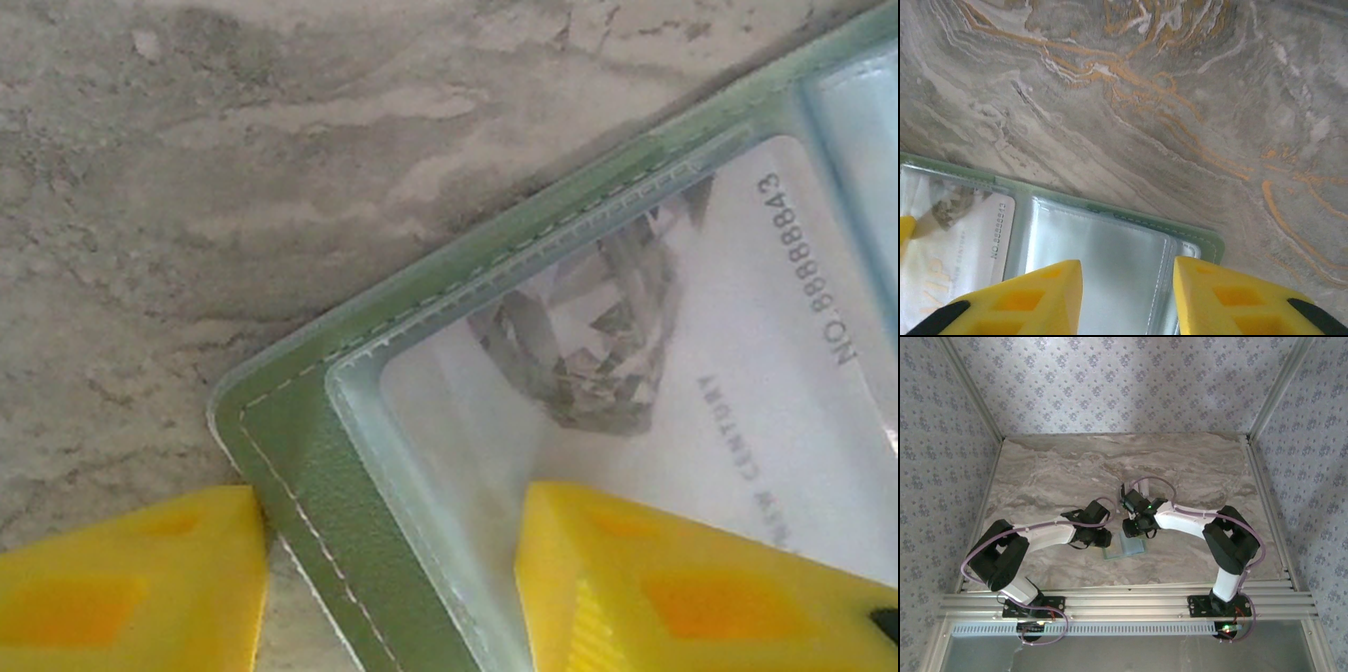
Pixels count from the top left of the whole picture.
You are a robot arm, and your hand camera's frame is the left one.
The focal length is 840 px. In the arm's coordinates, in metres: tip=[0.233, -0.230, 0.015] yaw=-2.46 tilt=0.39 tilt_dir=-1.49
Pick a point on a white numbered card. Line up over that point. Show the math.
White numbered card: at (712, 385)
Spot straight below the gripper: (390, 522)
Gap right in the image ≈ 0.035 m
Gap up in the image ≈ 0.015 m
Image right, in the arm's axes = (cos(yaw), sin(yaw)) = (cos(-2.46), sin(-2.46)) = (-0.777, -0.630)
Image up, in the arm's axes = (-sin(yaw), cos(yaw)) = (0.630, -0.777)
Move = gap right · image right + gap up · image up = 0.035 · (-0.777, -0.630) + 0.015 · (0.630, -0.777) = (-0.018, -0.034) m
New position = tip + move = (0.233, -0.230) + (-0.018, -0.034) = (0.215, -0.264) m
Distance to move = √((-0.018)² + (-0.034)²) = 0.038 m
Already lined up (within 0.02 m)? 0.038 ≥ 0.02, so no
